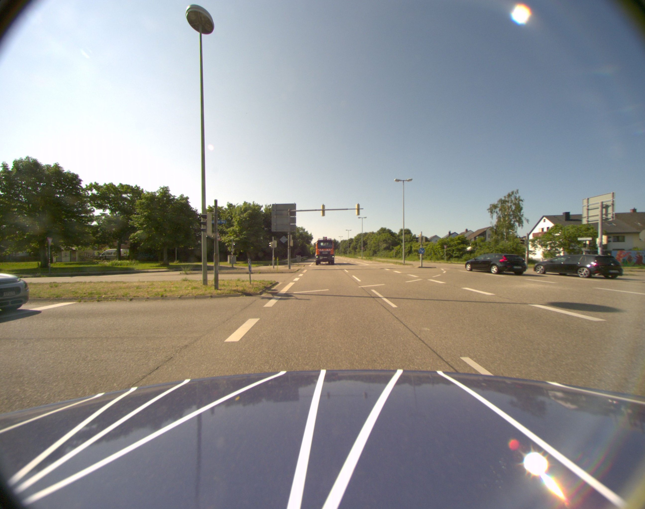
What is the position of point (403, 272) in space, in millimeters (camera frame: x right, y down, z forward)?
(6042, 1192, 17291)

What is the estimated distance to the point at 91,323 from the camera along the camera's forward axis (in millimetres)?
5689

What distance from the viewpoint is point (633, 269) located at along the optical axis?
11.9 m

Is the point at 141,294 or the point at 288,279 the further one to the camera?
the point at 288,279

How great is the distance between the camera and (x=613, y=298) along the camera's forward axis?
23.8ft

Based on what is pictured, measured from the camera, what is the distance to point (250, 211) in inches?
1370

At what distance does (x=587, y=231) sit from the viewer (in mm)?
30258

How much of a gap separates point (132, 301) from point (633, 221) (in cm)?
8445

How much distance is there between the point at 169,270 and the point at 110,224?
2400cm

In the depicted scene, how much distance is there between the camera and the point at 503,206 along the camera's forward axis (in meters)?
40.8

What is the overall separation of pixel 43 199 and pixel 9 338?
104 feet

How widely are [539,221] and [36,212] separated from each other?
3585 inches

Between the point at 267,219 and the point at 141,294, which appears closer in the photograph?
the point at 141,294

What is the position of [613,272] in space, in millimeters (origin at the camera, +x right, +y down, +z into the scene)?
(15680, 839, 12242)

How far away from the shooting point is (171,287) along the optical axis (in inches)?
421

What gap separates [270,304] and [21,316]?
22.8ft

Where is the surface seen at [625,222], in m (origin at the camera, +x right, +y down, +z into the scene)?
(65.31, -7.57, 48.98)

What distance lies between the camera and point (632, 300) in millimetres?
7031

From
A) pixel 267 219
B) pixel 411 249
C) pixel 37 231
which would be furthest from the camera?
pixel 411 249

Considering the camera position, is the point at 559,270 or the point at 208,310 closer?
the point at 208,310

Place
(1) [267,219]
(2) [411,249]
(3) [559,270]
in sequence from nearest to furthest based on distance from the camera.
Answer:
(3) [559,270] → (1) [267,219] → (2) [411,249]

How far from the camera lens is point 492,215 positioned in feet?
141

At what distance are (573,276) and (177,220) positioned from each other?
1505 inches
